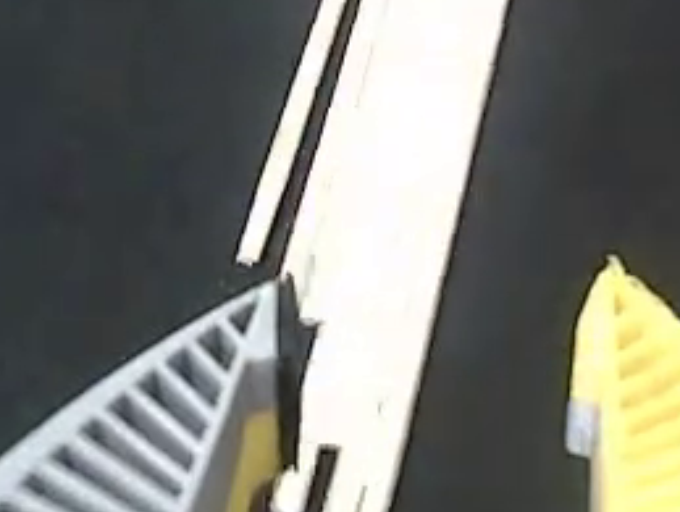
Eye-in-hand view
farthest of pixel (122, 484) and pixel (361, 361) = pixel (361, 361)
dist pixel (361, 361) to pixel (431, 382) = 1.6 cm
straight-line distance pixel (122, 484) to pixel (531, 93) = 19.9 cm
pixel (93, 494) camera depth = 9.9 cm
